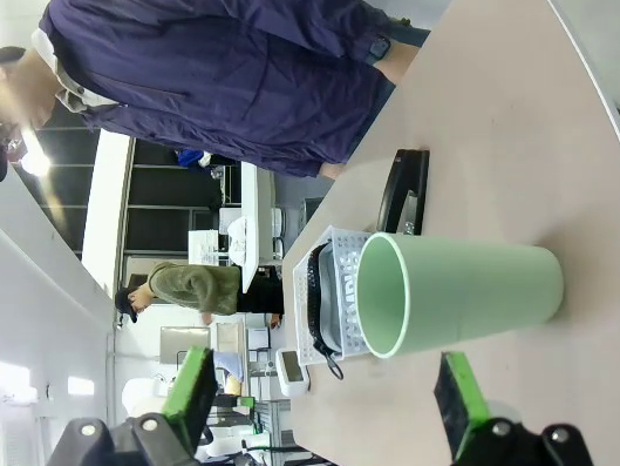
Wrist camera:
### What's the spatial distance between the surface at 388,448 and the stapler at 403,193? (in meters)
Roughly 0.397 meters.

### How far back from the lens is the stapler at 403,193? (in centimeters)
Depth: 52.0 centimeters.

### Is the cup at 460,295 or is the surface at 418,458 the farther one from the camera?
I think the surface at 418,458.

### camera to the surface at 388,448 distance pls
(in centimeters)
I'd estimate 60.0 centimeters.

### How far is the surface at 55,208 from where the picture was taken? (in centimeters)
474.1 centimeters, roughly.

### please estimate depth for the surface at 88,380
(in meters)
Close to 3.885 meters.

